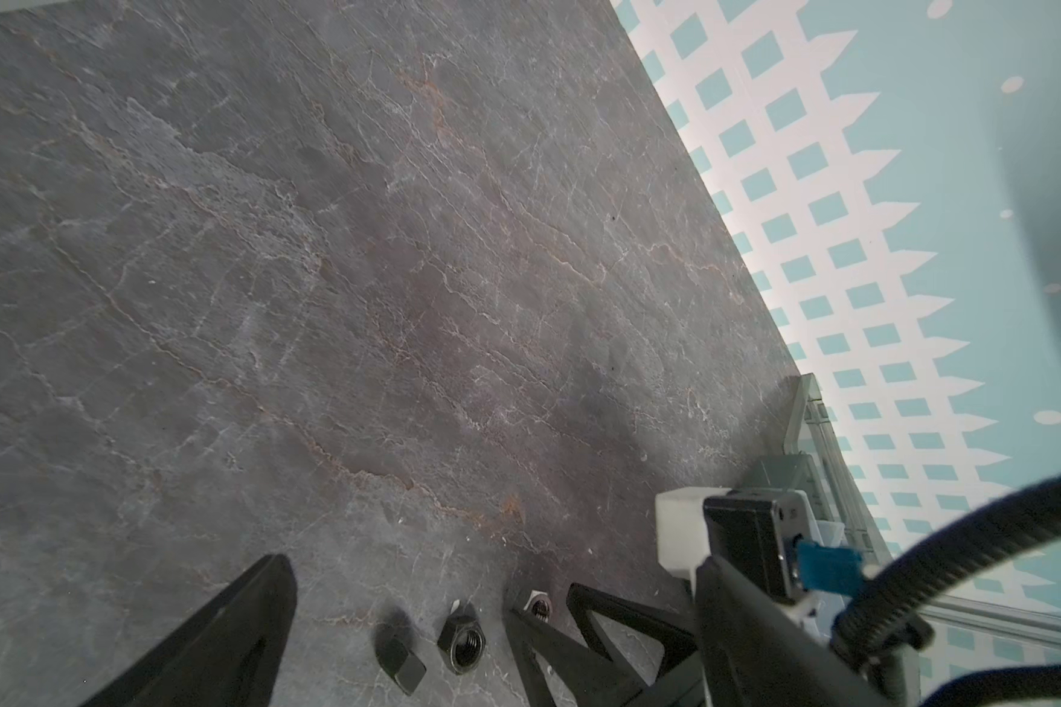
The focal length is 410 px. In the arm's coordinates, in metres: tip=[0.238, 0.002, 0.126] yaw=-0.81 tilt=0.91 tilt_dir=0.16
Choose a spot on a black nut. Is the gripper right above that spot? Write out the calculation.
Black nut: at (463, 640)
Spot straight below the gripper: (334, 522)
Offset right in the image ≈ 0.067 m
Offset up in the image ≈ -0.058 m
Image right, in the arm's axes = (cos(yaw), sin(yaw)) = (cos(-0.81), sin(-0.81)) = (0.689, -0.724)
Image up, in the arm's axes = (-sin(yaw), cos(yaw)) = (0.724, 0.689)
Move = offset right × image right + offset up × image up = 0.067 × (0.689, -0.724) + (-0.058) × (0.724, 0.689) = (0.004, -0.088) m
New position = tip + move = (0.238, 0.002) + (0.004, -0.088) = (0.242, -0.086) m
Distance to move = √(0.004² + (-0.088)²) = 0.088 m
Lined up (within 0.02 m)? 0.088 ≥ 0.02, so no
